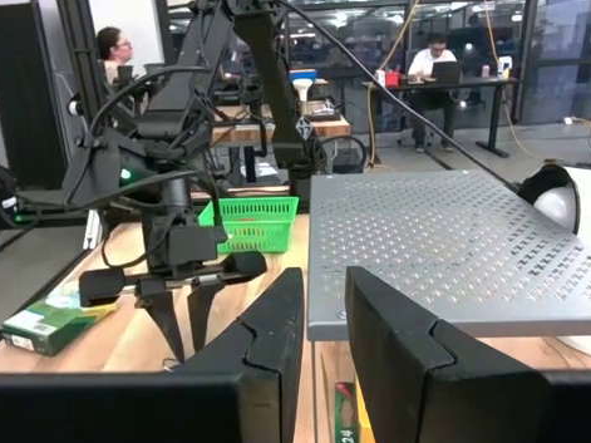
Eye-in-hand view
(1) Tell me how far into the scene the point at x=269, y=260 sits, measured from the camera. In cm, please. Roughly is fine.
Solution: approx. 61 centimetres
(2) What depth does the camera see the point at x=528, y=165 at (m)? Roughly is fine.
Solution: approx. 3.38 metres
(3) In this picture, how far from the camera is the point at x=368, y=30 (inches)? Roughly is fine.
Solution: approx. 146 inches
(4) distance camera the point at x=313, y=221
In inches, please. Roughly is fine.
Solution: approx. 15 inches
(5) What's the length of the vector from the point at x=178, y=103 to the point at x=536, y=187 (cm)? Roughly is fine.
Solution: approx. 38 centimetres
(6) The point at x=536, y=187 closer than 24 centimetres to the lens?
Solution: no
